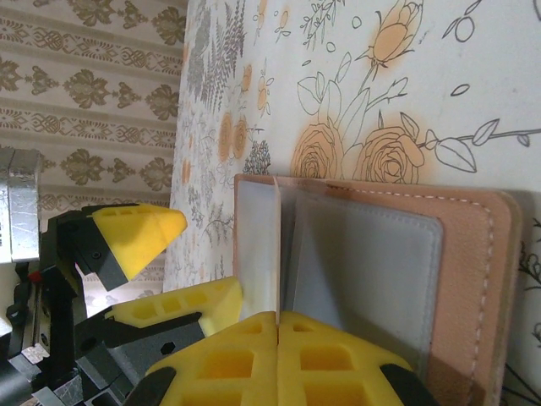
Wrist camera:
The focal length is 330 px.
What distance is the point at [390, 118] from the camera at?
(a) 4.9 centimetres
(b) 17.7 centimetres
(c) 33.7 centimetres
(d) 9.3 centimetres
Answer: (d)
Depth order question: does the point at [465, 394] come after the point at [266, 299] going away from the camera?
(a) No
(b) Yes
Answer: (a)
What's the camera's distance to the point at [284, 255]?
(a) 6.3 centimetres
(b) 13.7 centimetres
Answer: (b)
